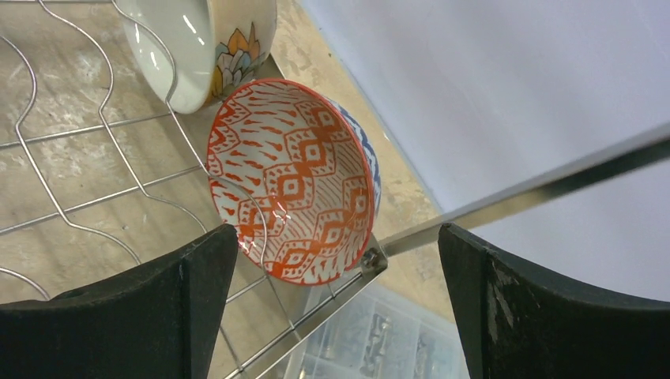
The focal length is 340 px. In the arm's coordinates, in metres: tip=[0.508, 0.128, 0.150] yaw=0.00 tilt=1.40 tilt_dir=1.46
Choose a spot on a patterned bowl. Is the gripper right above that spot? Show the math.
Patterned bowl: pixel (292, 181)
Spot straight below the gripper: (265, 270)
Gap right in the image ≈ 0.010 m
Gap up in the image ≈ 0.060 m
Image right, in the arm's axes = (cos(yaw), sin(yaw)) = (cos(0.00), sin(0.00)) = (1.000, 0.000)
Image up, in the arm's axes = (-sin(yaw), cos(yaw)) = (0.000, 1.000)
Move = gap right × image right + gap up × image up = 0.010 × (1.000, 0.000) + 0.060 × (0.000, 1.000) = (0.010, 0.060) m
New position = tip + move = (0.508, 0.128) + (0.010, 0.060) = (0.518, 0.188) m
Length of the move = √(0.010² + 0.060²) = 0.061 m
Lined up (within 0.02 m)? 0.061 ≥ 0.02, so no
